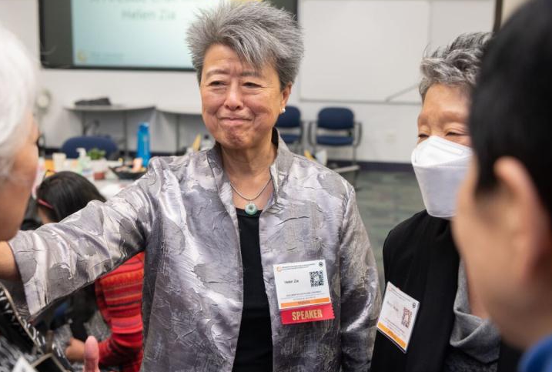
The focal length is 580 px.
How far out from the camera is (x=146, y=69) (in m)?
9.28

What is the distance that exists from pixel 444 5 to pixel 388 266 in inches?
320

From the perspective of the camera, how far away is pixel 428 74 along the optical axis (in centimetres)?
144

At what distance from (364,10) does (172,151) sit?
383 centimetres

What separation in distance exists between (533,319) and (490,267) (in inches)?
2.4

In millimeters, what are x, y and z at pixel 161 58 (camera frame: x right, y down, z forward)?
(-1856, -2055, 9215)

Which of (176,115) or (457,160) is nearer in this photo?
(457,160)

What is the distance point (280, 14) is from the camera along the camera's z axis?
173cm

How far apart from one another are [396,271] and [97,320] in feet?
5.12

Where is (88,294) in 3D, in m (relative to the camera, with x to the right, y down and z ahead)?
(-0.82, 0.48, 2.52)

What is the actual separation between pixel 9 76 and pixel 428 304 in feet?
3.40

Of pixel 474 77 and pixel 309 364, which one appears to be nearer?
pixel 474 77

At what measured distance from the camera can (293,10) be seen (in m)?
9.04

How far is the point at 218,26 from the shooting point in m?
1.68

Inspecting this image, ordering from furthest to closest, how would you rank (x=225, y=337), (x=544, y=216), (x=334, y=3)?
(x=334, y=3) → (x=225, y=337) → (x=544, y=216)

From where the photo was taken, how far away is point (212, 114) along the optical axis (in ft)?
5.61

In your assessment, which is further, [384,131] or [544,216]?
[384,131]

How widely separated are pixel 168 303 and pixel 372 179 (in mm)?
7684

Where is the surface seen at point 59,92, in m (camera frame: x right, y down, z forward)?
(-3.62, -1.57, 9.45)

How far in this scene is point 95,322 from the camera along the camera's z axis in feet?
8.46

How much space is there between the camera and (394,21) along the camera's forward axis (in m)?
8.95

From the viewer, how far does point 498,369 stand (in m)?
1.20

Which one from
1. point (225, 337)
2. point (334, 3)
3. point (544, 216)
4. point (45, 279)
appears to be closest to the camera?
point (544, 216)
